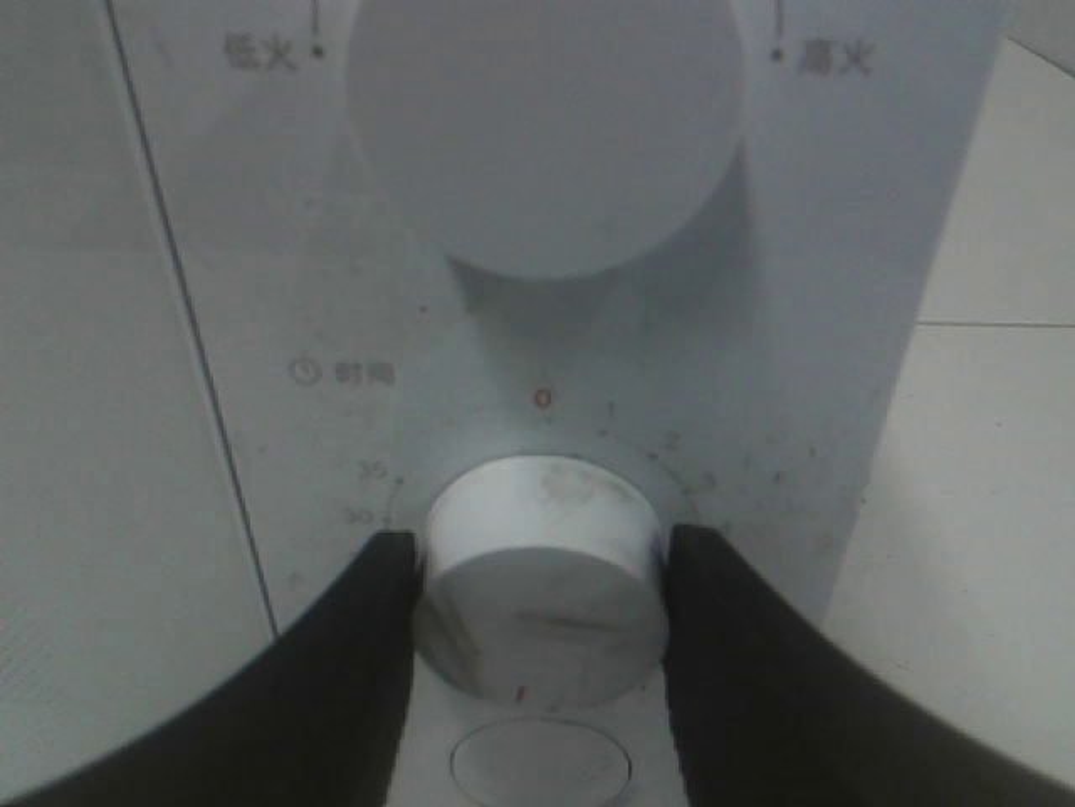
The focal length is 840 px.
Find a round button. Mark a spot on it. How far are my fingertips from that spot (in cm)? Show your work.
Where the fingertips would meet: at (538, 587), depth ≈ 12.0 cm
Round button: at (541, 772), depth ≈ 16.6 cm
Forward = object depth − fingertip depth = 16.6 − 12.0 = 4.6 cm
Right of the fingertips ≈ 0.1 cm
Down from the fingertips ≈ 4.8 cm
Distance = √(forward² + right² + down²) = √(4.6² + 0.1² + 4.8²) = 6.6 cm
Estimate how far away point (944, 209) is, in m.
0.100
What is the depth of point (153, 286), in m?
0.109
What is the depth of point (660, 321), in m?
0.108
